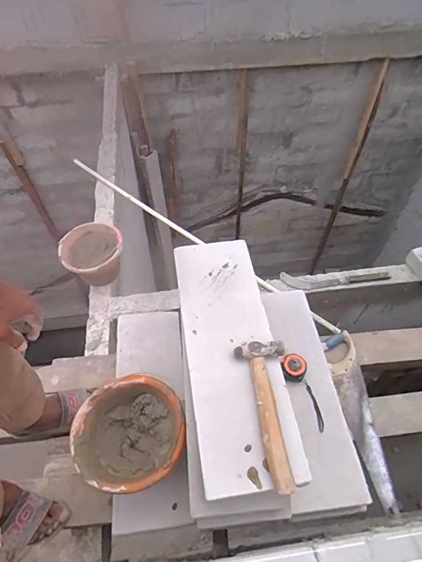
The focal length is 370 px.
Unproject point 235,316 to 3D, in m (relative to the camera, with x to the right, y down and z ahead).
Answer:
(0.059, 0.086, 0.886)

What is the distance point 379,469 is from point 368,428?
112 mm

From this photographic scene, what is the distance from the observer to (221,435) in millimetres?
726

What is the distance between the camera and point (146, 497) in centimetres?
93.3

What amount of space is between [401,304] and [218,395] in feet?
5.02

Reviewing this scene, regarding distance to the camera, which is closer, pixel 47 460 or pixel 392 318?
pixel 47 460

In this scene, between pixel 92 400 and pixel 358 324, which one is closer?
pixel 92 400

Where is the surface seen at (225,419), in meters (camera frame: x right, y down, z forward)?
(0.030, 0.279, 0.742)

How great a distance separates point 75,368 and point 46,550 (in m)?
0.84

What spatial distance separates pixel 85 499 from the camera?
3.217 ft

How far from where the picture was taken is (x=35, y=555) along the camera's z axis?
0.42 m

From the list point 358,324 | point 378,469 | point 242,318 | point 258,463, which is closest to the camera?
point 258,463

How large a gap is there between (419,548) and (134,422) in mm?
647

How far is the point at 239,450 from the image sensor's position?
707mm

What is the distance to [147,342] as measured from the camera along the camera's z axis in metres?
1.19

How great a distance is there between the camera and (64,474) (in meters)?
1.02

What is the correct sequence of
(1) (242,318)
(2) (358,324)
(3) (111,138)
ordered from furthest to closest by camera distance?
1. (3) (111,138)
2. (2) (358,324)
3. (1) (242,318)

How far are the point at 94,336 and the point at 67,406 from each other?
1.308ft

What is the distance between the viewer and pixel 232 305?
908 mm

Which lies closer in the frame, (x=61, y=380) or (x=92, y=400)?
(x=92, y=400)

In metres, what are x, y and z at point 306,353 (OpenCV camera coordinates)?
(0.281, 0.214, 1.087)

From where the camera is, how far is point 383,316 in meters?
1.94

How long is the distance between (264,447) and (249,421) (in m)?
0.06
